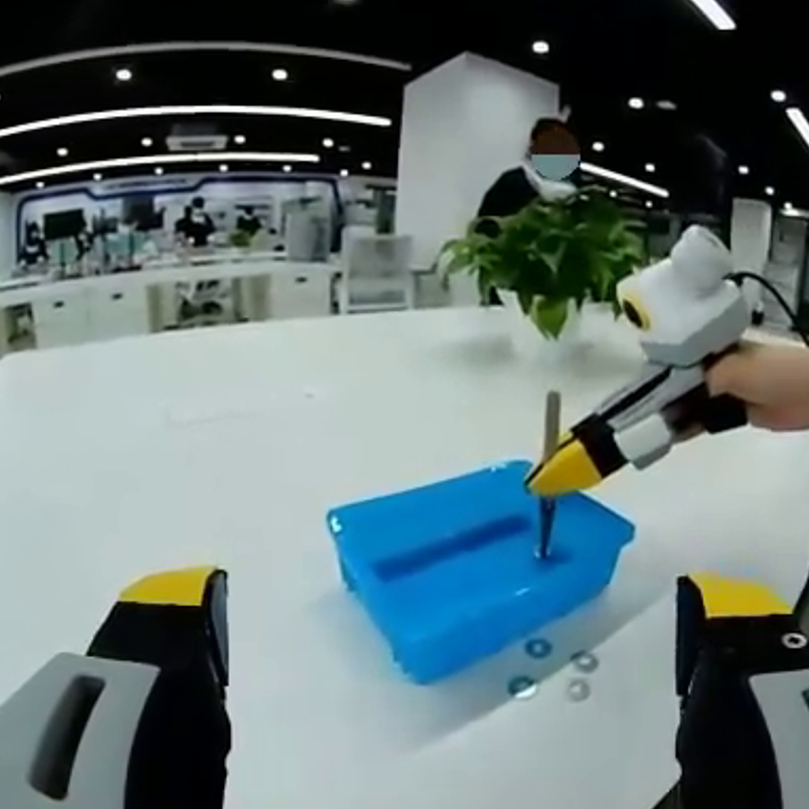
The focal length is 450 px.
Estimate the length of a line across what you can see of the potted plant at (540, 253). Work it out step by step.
Actual size ≈ 23.6 cm
Edges: (526, 209), (567, 332)
Size in the image = sqrt((567 - 526)^2 + (332 - 209)^2) = 130 px
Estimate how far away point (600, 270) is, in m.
0.720
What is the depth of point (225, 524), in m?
0.315
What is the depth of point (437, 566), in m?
0.292
